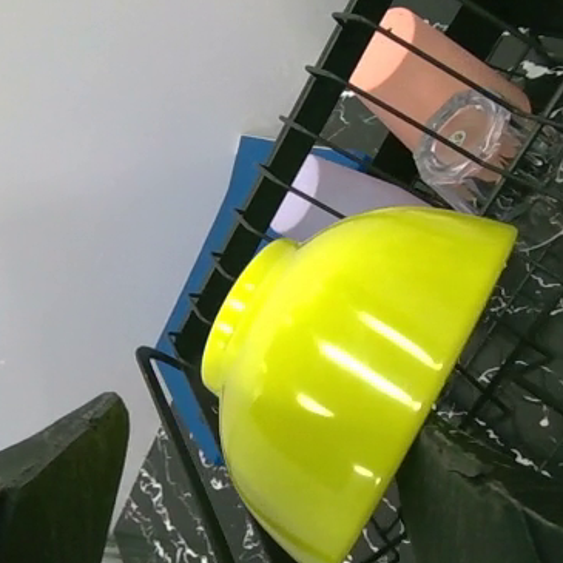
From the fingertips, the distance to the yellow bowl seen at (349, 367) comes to 0.036 m.
